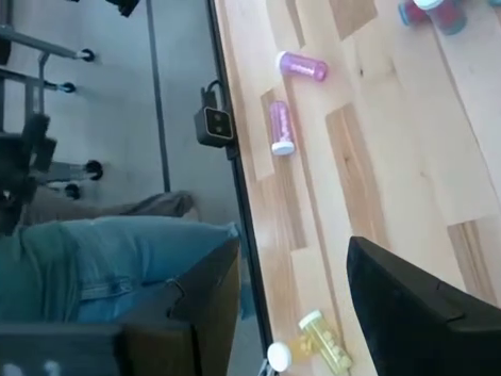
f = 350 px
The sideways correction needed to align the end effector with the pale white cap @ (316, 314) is five centimetres to the right.
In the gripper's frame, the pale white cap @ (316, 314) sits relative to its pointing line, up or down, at nineteen centimetres down.
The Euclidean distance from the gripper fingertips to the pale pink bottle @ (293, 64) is thirty-five centimetres.
